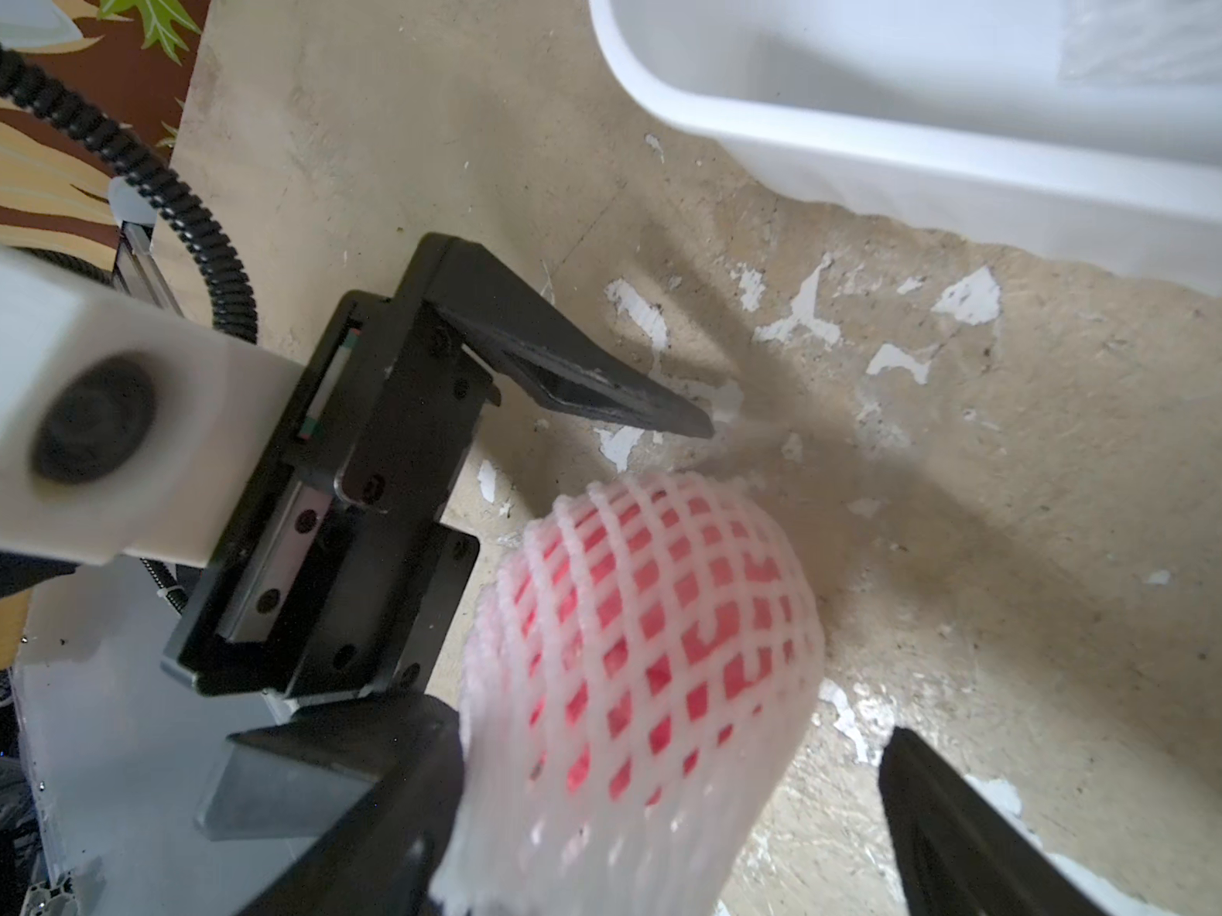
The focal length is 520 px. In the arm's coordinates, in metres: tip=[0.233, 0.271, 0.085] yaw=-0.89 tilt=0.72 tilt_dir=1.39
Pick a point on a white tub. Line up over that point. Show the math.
White tub: pixel (1138, 176)
Where the gripper would land: (671, 760)
Error right in the picture ≈ 0.068 m
Error up in the picture ≈ 0.086 m
Picture right, in the arm's axes = (cos(yaw), sin(yaw)) = (cos(-0.89), sin(-0.89)) = (0.629, -0.777)
Picture up, in the arm's axes = (-sin(yaw), cos(yaw)) = (0.777, 0.629)
Move = error right * picture right + error up * picture up = 0.068 * (0.629, -0.777) + 0.086 * (0.777, 0.629) = (0.110, 0.001) m
Target = tip + move = (0.233, 0.271) + (0.110, 0.001) = (0.343, 0.272) m
Length of the move = sqrt(0.110^2 + 0.001^2) = 0.110 m
Lined up to begin with (within 0.02 m)? 0.110 >= 0.02, so no
